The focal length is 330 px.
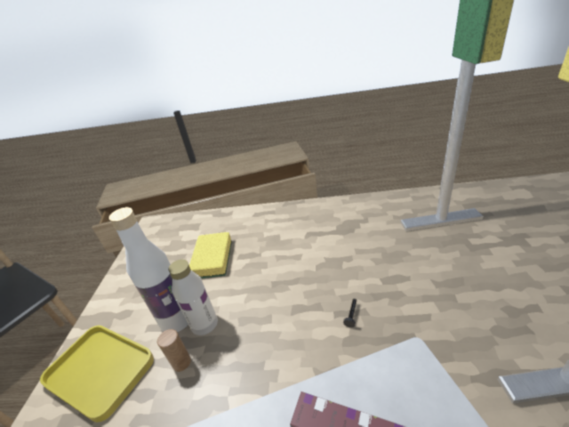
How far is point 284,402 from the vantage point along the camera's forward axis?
1.439 ft

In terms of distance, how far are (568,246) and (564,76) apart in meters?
0.384

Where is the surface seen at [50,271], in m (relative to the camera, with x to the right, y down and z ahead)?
(-1.568, 0.390, 2.179)

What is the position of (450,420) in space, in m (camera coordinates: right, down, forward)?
(0.201, 0.251, 0.396)

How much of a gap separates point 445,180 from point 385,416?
425mm

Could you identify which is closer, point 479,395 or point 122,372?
point 479,395

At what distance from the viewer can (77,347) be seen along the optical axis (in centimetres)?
55.3

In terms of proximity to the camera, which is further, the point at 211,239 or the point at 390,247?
the point at 211,239

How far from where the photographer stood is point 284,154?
147.8 cm

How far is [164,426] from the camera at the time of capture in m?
0.436

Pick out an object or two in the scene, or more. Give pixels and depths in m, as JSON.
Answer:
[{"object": "bottle", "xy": [192, 298], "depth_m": 0.494}, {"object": "cylinder", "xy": [174, 350], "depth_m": 0.468}, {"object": "tray", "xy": [98, 372], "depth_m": 0.511}, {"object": "sponge", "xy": [211, 255], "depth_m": 0.662}]

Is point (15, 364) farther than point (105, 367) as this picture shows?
Yes

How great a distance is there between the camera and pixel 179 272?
47.2 centimetres

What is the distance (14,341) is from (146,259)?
1880 mm

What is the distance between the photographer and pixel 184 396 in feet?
1.525

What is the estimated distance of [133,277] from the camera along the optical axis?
1.572ft

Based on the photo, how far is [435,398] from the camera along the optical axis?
0.417 m

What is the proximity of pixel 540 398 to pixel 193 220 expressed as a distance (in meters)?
0.722
